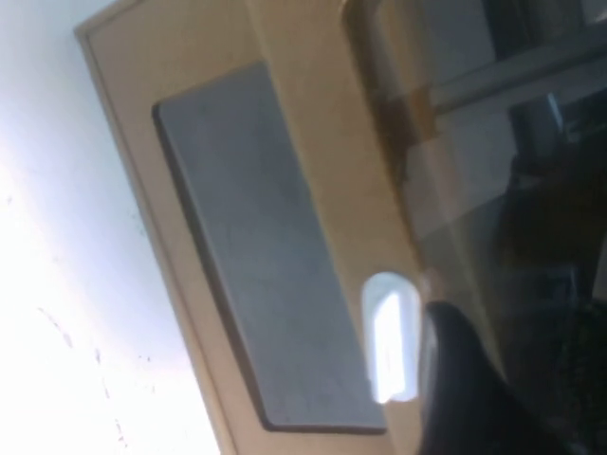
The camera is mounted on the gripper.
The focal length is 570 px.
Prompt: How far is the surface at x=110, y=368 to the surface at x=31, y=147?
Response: ~109 millimeters

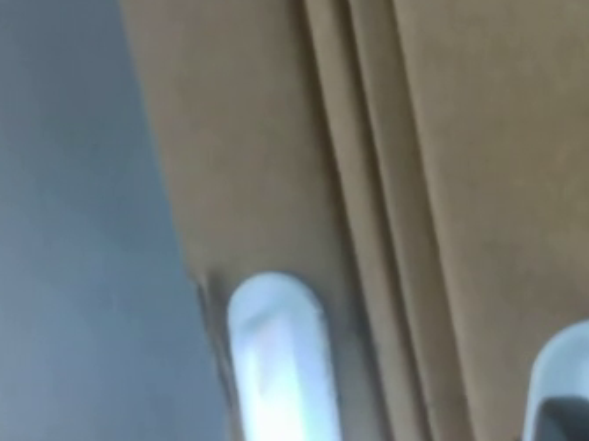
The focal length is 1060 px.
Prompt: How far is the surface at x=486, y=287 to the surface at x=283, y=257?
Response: ~30 millimeters

